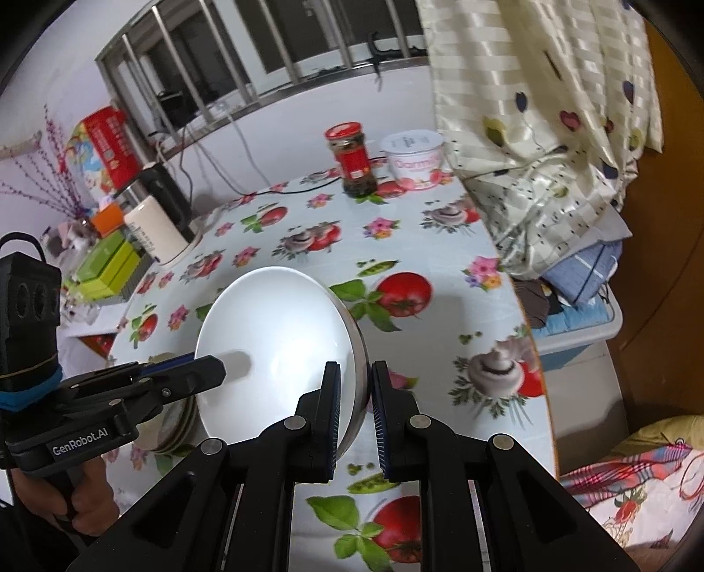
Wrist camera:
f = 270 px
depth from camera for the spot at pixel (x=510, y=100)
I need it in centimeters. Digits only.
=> 34.3
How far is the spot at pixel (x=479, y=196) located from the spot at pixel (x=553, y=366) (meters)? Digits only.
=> 0.636
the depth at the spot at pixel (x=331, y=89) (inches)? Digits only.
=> 20.4
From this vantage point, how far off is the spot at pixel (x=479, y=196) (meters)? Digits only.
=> 0.534
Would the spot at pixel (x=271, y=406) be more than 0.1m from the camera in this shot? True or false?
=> True
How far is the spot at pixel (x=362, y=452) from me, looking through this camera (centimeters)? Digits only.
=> 21.9
